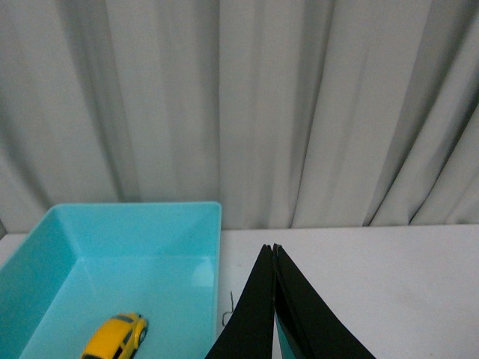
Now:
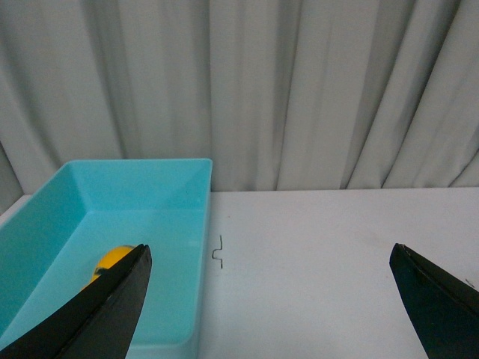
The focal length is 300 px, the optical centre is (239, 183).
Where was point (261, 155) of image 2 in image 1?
[276, 193]
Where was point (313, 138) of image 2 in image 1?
[336, 174]
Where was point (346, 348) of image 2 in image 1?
out of view
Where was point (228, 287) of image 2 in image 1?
hidden
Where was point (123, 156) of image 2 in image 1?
[119, 195]
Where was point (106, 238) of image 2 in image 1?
[100, 292]
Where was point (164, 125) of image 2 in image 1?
[165, 162]
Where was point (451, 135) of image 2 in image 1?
out of view
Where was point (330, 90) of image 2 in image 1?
[358, 122]
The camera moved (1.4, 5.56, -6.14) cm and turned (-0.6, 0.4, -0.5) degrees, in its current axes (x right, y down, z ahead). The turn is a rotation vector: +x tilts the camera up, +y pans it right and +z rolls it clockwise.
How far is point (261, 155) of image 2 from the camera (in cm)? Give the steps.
Match in image 1: (276, 193)
Lens distortion: small
Corrected for the turn = (276, 193) rotated by (0.6, -0.4, 0.5) degrees = (274, 190)
Disparity in y = 190 - 155 = 35 px
Pixels from centre = 190 - 183 = 7 px
Depth = (focal length × move down - pixels from centre × move ahead) / disparity = (300 × 5.56 - 7 × (-6.14)) / 35 = (1668 - (-42.98)) / 35 = 1710.98 / 35 = 48.9 cm
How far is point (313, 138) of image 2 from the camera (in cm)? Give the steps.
Match in image 1: (336, 174)
Lens distortion: small
Corrected for the turn = (336, 174) rotated by (0.6, -0.4, 0.5) degrees = (334, 172)
Disparity in y = 172 - 138 = 34 px
Pixels from centre = 172 - 183 = -11 px
Depth = (focal length × move down - pixels from centre × move ahead) / disparity = (300 × 5.56 - (-11) × (-6.14)) / 34 = (1668 - 67.54) / 34 = 1600.46 / 34 = 47.1 cm
